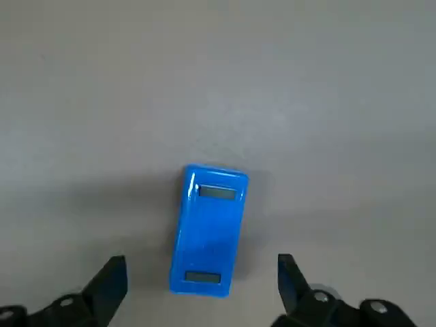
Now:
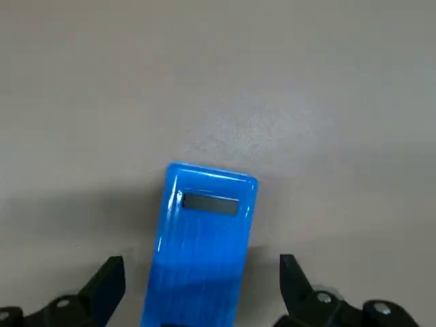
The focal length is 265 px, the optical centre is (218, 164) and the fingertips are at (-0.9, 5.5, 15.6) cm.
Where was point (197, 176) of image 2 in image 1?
[208, 174]
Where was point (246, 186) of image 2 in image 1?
[241, 180]
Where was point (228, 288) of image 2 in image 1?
[226, 260]
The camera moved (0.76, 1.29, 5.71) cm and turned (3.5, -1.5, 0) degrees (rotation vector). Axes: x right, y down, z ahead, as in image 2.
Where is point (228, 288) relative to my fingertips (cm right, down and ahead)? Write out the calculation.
Match in image 1: (226, 260)
Lens distortion: too large to triangulate
Depth ≈ 14.1 cm
Right of the camera = (x − centre x) × depth / focal length = (228 − 218) × 14.1 / 265 = 0.5 cm
Down from the camera = (y − centre y) × depth / focal length = (288 − 164) × 14.1 / 265 = 6.6 cm
Offset = (right, down, depth) − fingertips = (0.5, 6.6, 14.1) − (-0.9, 5.5, 15.6) = (1.4, 1.1, -1.5) cm
Is that point where the fingertips would close? maybe
